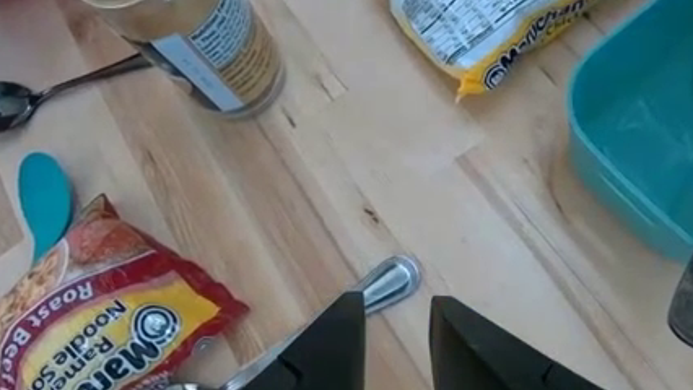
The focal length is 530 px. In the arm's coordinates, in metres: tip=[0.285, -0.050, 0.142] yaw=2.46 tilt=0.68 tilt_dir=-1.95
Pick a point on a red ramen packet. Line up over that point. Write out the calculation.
Red ramen packet: pixel (69, 355)
Where the gripper would land: (449, 352)
Gap right in the image ≈ -0.174 m
Gap up in the image ≈ -0.002 m
Image right, in the arm's axes = (cos(yaw), sin(yaw)) = (cos(2.46), sin(2.46)) = (-0.777, 0.630)
Image up, in the arm's axes = (-sin(yaw), cos(yaw)) = (-0.630, -0.777)
Move = gap right × image right + gap up × image up = -0.174 × (-0.777, 0.630) + (-0.002) × (-0.630, -0.777) = (0.136, -0.108) m
Goal = tip + move = (0.285, -0.050) + (0.136, -0.108) = (0.421, -0.158) m
Length of the move = √(0.136² + (-0.108)²) = 0.174 m
Already lined up (within 0.02 m)? 0.174 ≥ 0.02, so no
